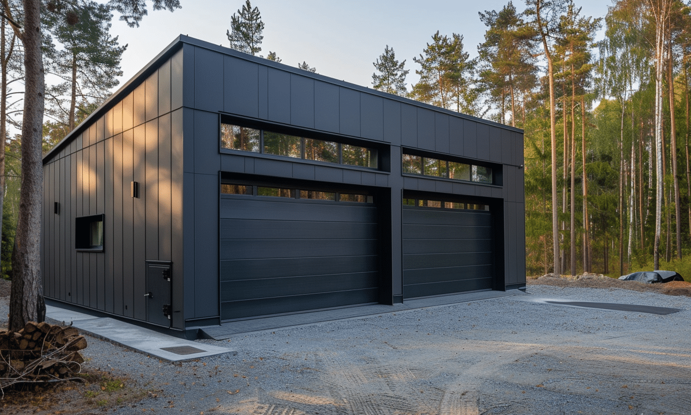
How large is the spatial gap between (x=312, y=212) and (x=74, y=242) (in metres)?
6.55

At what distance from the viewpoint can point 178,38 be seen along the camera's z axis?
8117 mm

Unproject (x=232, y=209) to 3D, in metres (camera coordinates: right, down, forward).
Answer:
(-2.14, 0.04, 8.95)

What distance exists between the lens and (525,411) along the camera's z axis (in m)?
4.25

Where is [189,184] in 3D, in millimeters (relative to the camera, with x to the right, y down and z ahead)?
(-2679, -394, 8102)

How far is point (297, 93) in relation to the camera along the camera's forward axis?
9.79 meters

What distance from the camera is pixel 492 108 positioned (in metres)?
32.8

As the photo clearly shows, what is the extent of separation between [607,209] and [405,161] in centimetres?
1917

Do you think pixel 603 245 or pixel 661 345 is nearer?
pixel 661 345

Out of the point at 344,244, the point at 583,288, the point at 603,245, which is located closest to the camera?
the point at 344,244

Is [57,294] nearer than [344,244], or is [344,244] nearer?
[344,244]

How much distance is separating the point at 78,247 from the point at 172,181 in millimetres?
5442

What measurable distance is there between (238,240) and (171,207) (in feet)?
4.56

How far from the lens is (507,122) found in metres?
33.7

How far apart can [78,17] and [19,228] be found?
5.03m

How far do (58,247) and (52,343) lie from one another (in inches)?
361

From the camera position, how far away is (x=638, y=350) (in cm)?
681

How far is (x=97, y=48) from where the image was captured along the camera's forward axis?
2203cm

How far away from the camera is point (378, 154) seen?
11.8m

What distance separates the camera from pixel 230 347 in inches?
282

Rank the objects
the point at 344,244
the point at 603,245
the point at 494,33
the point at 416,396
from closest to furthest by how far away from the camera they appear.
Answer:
the point at 416,396 → the point at 344,244 → the point at 494,33 → the point at 603,245

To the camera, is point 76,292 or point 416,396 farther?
point 76,292

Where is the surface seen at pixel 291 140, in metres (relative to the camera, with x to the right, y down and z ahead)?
(-1.12, -1.41, 9.90)
